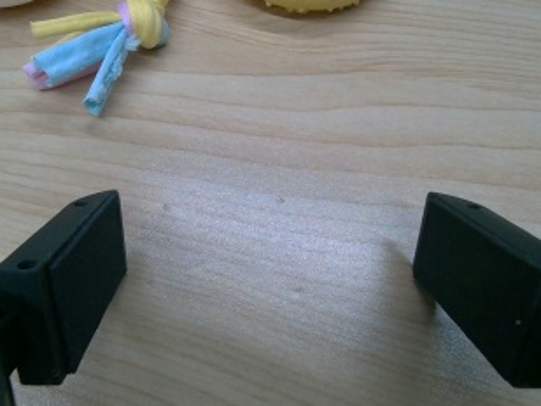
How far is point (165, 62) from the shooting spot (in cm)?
13.4

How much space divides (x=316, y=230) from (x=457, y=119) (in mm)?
65

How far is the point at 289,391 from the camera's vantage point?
9.0 centimetres

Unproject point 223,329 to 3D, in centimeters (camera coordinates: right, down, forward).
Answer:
(-1.2, 3.2, 9.5)

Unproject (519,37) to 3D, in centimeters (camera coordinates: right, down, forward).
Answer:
(9.4, -6.3, 15.2)

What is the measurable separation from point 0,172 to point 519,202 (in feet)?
0.515

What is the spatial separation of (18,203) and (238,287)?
0.070 meters

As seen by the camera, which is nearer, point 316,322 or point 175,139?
point 316,322

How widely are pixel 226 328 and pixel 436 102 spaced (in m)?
0.102

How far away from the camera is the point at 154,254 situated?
0.102m

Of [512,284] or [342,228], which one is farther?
[342,228]

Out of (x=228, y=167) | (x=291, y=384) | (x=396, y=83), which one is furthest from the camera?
(x=396, y=83)

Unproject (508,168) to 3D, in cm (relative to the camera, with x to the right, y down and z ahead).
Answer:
(7.3, -1.1, 12.4)

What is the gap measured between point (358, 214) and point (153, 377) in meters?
0.070

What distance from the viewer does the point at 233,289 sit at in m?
0.100

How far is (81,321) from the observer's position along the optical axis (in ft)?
0.219

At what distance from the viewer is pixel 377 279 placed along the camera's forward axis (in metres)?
0.104

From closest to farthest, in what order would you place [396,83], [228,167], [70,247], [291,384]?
[70,247] < [291,384] < [228,167] < [396,83]

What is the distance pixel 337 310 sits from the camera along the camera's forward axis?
0.100 meters

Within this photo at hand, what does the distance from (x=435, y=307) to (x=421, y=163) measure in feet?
0.146

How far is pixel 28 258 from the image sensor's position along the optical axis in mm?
58

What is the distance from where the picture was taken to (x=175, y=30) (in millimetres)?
142

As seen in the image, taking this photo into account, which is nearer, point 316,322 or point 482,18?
point 316,322
